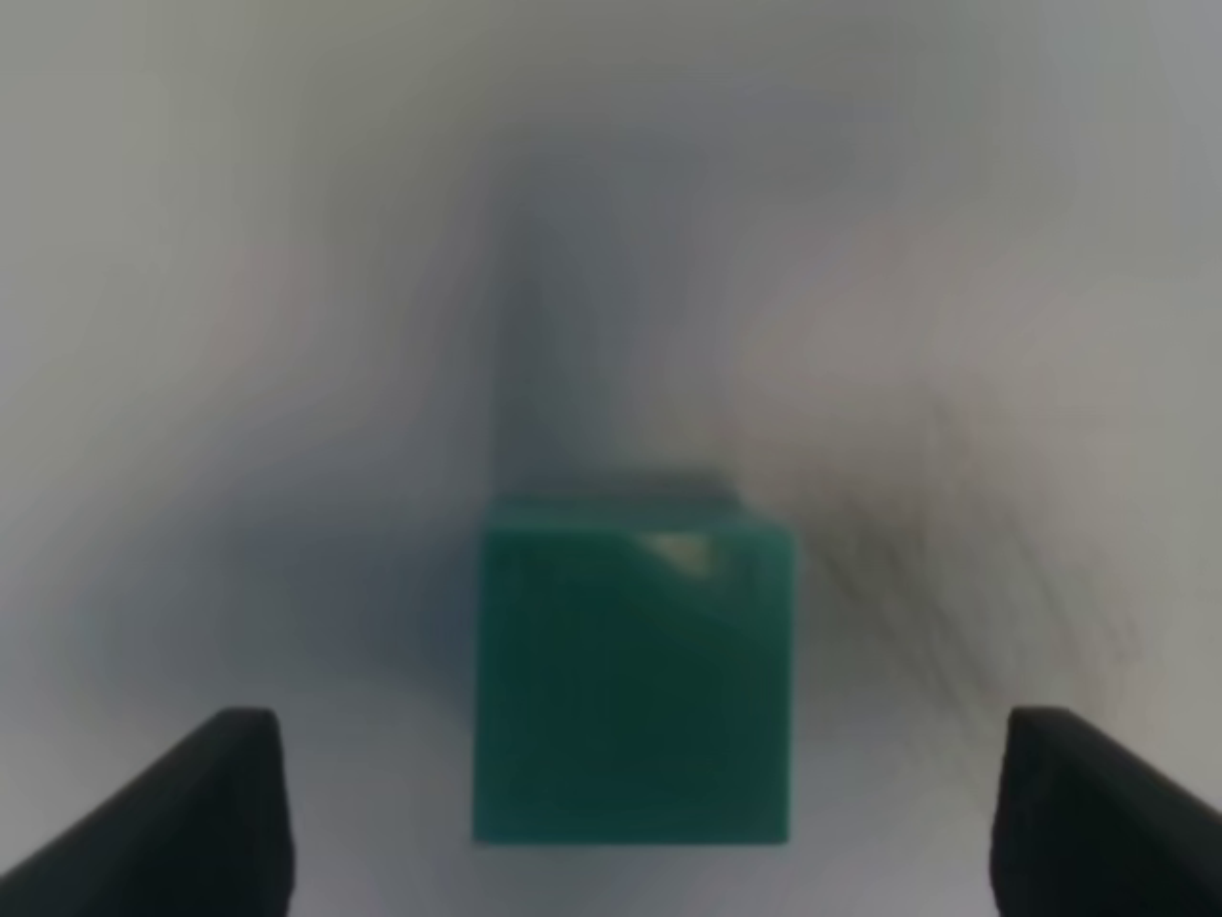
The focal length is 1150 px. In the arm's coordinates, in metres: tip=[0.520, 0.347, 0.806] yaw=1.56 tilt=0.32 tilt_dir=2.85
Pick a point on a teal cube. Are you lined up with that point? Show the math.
Teal cube: at (632, 669)
Spot straight below the gripper: (633, 694)
Error right in the image ~ 0.000 m
Error up in the image ~ 0.003 m
Image right, in the arm's axes = (cos(yaw), sin(yaw)) = (cos(1.56), sin(1.56)) = (0.011, 1.000)
Image up, in the arm's axes = (-sin(yaw), cos(yaw)) = (-1.000, 0.011)
Move = error right * image right + error up * image up = 0.000 * (0.011, 1.000) + 0.003 * (-1.000, 0.011) = (-0.003, 0.000) m
Target = tip + move = (0.520, 0.347) + (-0.003, 0.000) = (0.517, 0.347) m
Length of the move = sqrt((-0.003)**2 + 0.000**2) = 0.003 m
Lined up (within 0.02 m)? 0.003 < 0.02, so yes
